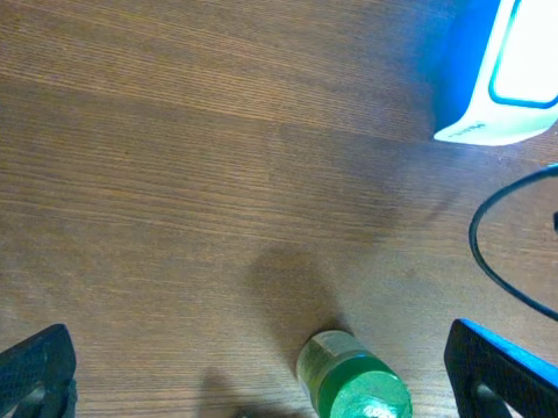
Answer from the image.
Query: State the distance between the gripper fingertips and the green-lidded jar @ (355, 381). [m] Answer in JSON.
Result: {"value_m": 0.209}
